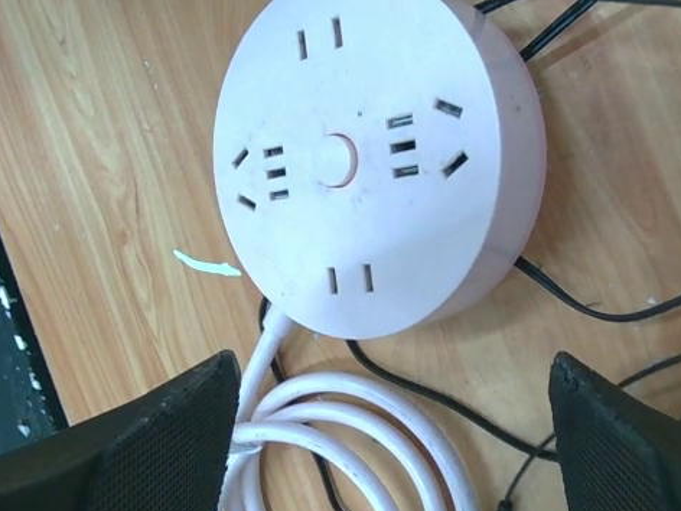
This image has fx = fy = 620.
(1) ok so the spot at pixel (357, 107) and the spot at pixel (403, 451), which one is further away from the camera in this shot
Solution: spot at pixel (403, 451)
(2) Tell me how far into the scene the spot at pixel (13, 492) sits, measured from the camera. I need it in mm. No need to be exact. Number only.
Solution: 71
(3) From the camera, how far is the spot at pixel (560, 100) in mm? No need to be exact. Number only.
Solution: 177
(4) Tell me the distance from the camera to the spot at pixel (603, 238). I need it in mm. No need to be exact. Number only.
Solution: 173
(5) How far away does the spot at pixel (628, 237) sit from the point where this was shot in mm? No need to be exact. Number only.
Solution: 169
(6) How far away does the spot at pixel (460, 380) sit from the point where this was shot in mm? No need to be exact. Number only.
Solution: 199
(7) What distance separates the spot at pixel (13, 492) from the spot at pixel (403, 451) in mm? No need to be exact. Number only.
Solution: 147
